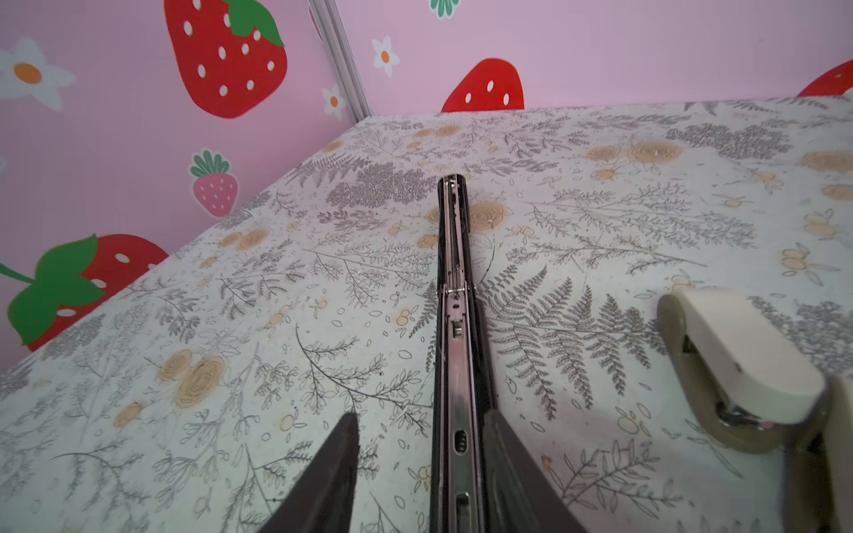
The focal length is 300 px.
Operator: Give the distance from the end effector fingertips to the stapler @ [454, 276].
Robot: about 11.4 centimeters
